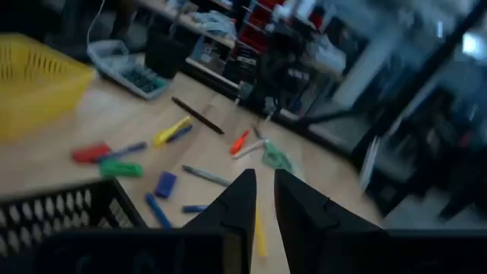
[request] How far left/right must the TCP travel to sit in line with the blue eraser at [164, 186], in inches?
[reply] 4.6 inches to the left to line up with the blue eraser at [164, 186].
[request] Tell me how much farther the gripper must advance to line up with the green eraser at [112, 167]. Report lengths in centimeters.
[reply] Roughly 17.5 centimeters ahead of the tips.
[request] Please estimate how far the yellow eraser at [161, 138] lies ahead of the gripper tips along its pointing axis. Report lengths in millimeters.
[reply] Roughly 274 millimeters ahead of the tips.
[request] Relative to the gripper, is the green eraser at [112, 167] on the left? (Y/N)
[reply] Y
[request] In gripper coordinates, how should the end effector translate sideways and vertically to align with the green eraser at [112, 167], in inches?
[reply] Aligning the claw with the green eraser at [112, 167] in the gripper's frame takes 6.9 inches to the left and 3.2 inches down.
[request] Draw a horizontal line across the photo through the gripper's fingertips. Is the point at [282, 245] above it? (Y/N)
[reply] N.
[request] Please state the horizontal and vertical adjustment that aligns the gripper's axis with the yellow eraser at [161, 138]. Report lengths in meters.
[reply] The sideways and vertical offset from the gripper's axis to the yellow eraser at [161, 138] is 0.145 meters to the left and 0.077 meters down.
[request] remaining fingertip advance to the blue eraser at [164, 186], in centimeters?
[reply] That'd be 18.4 centimeters.
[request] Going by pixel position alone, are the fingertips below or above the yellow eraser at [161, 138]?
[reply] In the frame, the fingertips are below the yellow eraser at [161, 138].
